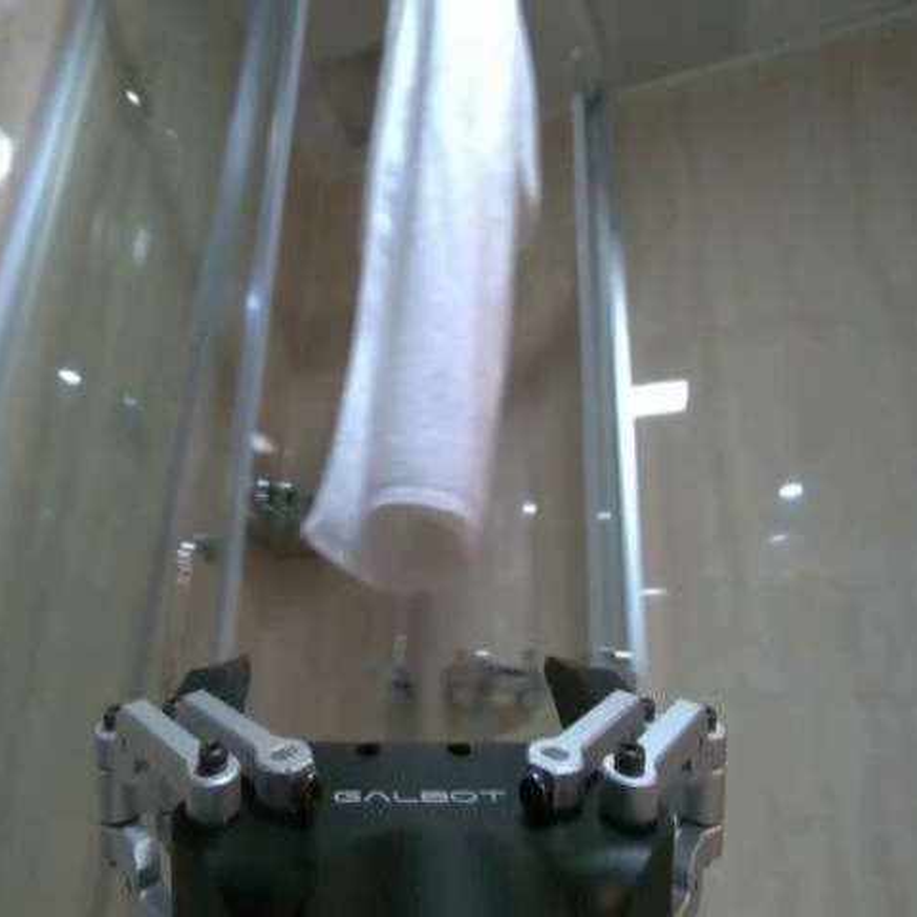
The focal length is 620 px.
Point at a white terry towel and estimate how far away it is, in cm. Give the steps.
Position in the image: (451, 182)
Edges: (362, 280), (511, 305)
Size in pixels = √((511 - 362)² + (305 - 280)²) = 151 px
Actual size ≈ 16.5 cm
Distance from the camera = focal length × actual size / size in pixels = 620 × 16.5 / 151 = 67.7 cm
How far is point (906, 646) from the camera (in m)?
1.074
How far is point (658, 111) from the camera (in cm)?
164.4
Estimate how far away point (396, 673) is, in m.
1.362
